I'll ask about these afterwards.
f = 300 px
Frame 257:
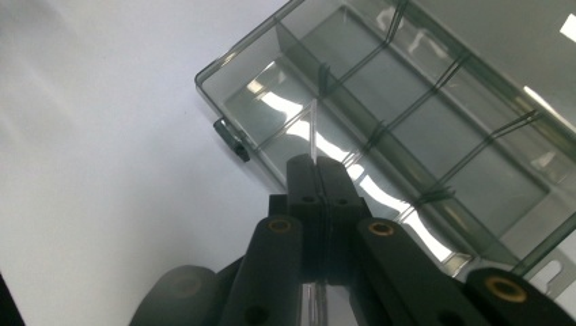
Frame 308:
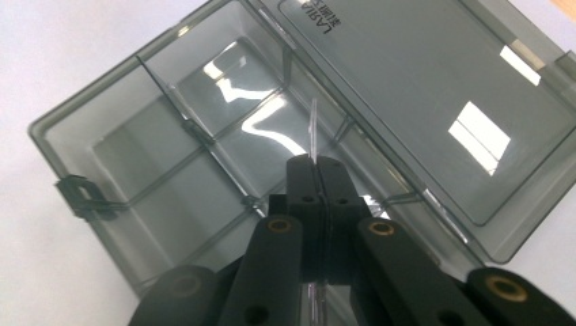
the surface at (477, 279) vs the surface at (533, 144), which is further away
The surface at (533, 144)
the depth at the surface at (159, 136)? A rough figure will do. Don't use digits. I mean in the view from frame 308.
Eighteen centimetres
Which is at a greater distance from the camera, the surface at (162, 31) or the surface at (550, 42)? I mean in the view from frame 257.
The surface at (162, 31)
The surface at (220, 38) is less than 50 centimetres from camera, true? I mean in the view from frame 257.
Yes
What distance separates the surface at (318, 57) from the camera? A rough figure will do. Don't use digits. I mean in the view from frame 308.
Eighteen centimetres
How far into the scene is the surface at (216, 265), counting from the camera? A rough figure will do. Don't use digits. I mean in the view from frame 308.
Seventeen centimetres
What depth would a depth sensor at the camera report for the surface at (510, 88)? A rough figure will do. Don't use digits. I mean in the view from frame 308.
Eighteen centimetres
